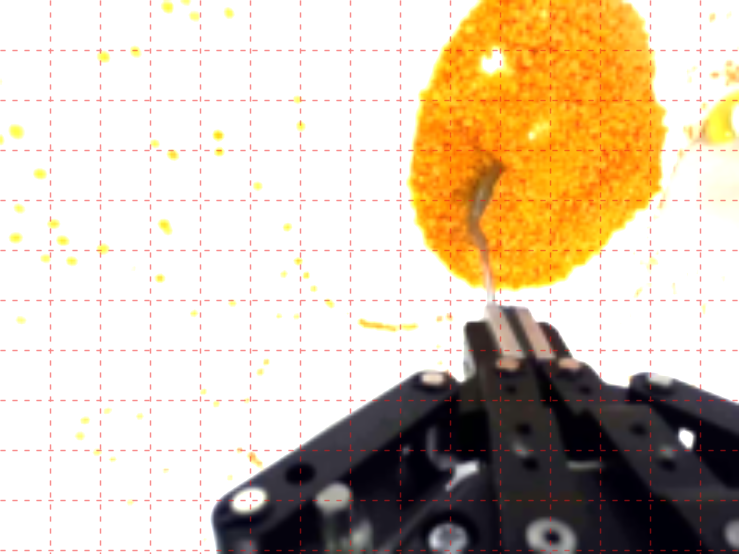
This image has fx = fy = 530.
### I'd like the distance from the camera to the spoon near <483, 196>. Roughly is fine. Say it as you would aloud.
twenty-five centimetres

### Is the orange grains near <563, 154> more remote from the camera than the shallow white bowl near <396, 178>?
yes

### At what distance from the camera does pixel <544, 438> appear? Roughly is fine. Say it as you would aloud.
nine centimetres

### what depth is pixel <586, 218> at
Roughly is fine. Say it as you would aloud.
twenty-eight centimetres

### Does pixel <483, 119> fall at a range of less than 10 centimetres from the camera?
no

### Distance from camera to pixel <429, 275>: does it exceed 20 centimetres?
yes

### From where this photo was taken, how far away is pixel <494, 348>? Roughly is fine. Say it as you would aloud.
fourteen centimetres

